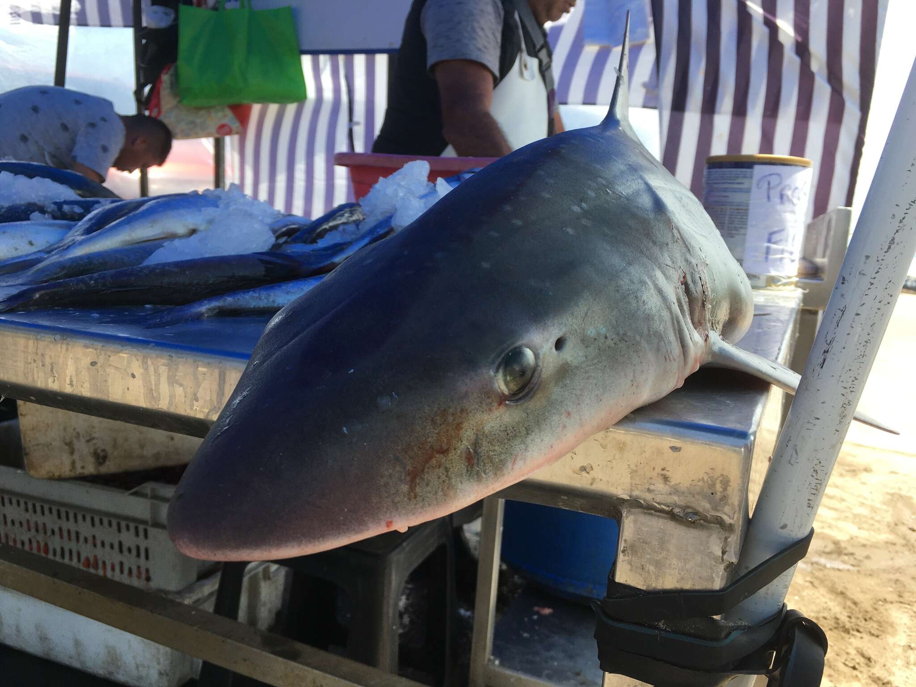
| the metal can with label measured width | 14.0 centimeters. |
